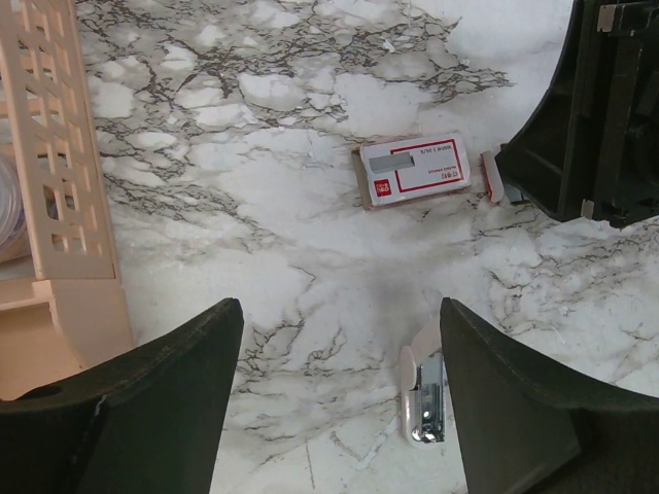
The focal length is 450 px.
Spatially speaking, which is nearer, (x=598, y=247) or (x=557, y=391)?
(x=557, y=391)

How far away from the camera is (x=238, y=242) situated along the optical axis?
0.270m

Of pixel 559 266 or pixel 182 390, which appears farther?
pixel 559 266

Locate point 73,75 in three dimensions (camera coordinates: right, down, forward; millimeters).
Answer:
(-136, -91, 247)

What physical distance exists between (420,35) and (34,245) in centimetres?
25.4

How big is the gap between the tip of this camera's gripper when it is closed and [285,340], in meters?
0.130

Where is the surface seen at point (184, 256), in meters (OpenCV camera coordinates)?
(-0.083, 0.006, 0.265)

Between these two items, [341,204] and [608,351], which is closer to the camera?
[341,204]

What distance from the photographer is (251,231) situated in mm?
271

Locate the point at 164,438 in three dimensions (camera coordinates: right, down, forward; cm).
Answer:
(-3.3, 3.8, 9.0)

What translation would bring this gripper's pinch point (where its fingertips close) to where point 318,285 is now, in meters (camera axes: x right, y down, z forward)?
(-0.010, 0.003, 0.126)

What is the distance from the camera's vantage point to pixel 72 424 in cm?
6.2

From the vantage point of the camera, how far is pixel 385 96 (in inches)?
11.40

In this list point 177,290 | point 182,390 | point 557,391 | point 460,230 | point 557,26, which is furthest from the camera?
point 557,26

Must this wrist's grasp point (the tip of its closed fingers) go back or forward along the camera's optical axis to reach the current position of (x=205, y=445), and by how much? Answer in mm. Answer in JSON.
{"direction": "back", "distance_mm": 36}

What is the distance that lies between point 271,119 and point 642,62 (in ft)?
0.635

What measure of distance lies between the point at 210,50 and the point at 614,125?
22.4cm

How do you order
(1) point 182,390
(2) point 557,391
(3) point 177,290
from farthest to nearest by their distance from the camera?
(3) point 177,290 → (1) point 182,390 → (2) point 557,391

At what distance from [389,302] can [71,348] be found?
17.2 cm

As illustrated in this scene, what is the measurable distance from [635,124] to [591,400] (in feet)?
0.512

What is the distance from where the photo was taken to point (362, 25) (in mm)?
290

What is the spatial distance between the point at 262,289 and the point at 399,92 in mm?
155

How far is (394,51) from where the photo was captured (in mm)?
292

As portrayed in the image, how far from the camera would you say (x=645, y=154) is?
174mm

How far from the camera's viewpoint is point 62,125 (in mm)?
221

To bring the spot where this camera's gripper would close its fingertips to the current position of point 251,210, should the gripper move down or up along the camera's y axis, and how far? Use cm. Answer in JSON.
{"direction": "up", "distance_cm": 4.2}

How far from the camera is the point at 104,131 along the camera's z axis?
26.3cm
